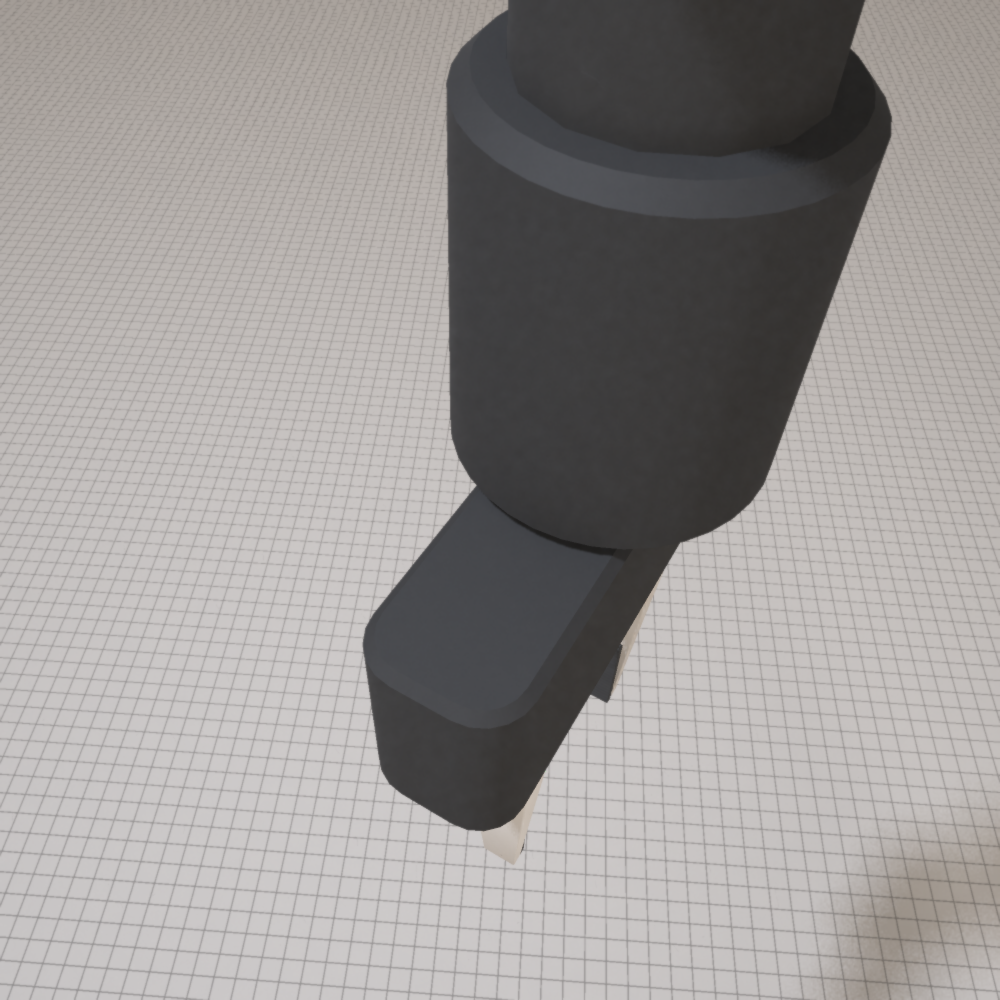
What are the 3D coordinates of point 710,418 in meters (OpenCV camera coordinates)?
(0.030, -0.011, 0.138)

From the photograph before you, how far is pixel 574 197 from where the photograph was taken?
113 millimetres

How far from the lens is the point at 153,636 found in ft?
4.72

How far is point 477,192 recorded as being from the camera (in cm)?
12.5

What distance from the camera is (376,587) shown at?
1.51 metres

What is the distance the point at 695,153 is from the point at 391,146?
2457 millimetres

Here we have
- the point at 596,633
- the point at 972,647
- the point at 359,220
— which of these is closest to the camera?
the point at 596,633

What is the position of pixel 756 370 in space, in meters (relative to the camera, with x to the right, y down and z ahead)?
(0.035, -0.018, 0.134)

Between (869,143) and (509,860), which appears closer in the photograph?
(869,143)

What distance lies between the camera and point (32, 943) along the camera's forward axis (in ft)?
3.77

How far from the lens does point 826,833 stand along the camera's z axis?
49.54 inches

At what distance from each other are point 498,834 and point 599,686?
0.06 metres

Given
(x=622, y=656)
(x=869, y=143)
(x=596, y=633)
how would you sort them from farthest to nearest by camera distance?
1. (x=622, y=656)
2. (x=596, y=633)
3. (x=869, y=143)

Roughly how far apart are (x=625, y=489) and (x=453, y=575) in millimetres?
32

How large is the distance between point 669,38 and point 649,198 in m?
0.02

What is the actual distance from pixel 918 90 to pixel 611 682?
2.86 m

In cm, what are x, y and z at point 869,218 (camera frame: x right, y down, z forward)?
(83.8, -63.9, 223.3)

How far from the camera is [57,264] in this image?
2.06 metres

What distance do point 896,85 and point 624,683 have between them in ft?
6.88

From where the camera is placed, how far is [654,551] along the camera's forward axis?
0.617 feet

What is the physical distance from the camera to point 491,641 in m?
0.15
